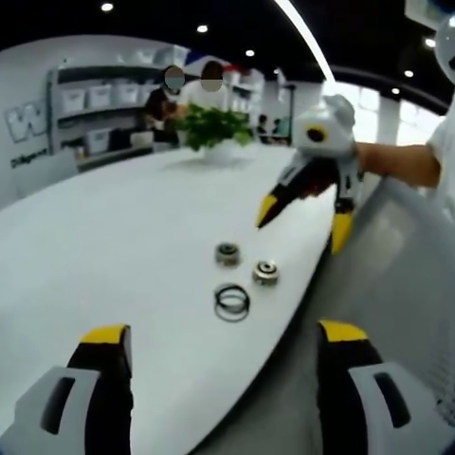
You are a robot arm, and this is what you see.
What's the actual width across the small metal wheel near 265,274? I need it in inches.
My estimate is 1.5 inches.

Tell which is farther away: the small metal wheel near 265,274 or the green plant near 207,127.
The green plant, it's more distant.

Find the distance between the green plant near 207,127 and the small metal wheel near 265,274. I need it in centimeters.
About 76.0 centimeters apart.

